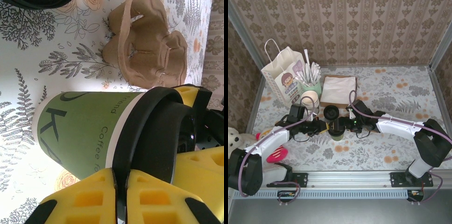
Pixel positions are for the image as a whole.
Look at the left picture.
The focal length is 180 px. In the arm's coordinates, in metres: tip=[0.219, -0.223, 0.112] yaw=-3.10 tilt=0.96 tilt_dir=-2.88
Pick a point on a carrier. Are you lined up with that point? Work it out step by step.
Carrier: pixel (147, 46)
Going straight down, the gripper lands at: (92, 166)
Gap right in the image ≈ 0.175 m
Gap up in the image ≈ 0.077 m
Image right, in the arm's axes = (cos(yaw), sin(yaw)) = (cos(-3.10), sin(-3.10)) = (-0.999, -0.042)
Image up, in the arm's axes = (-sin(yaw), cos(yaw)) = (0.042, -0.999)
Move = gap right × image right + gap up × image up = 0.175 × (-0.999, -0.042) + 0.077 × (0.042, -0.999) = (-0.172, -0.084) m
Target = tip + move = (0.219, -0.223) + (-0.172, -0.084) = (0.047, -0.307) m
Length of the move = √((-0.172)² + (-0.084)²) = 0.191 m
Lined up (within 0.02 m)? 0.191 ≥ 0.02, so no
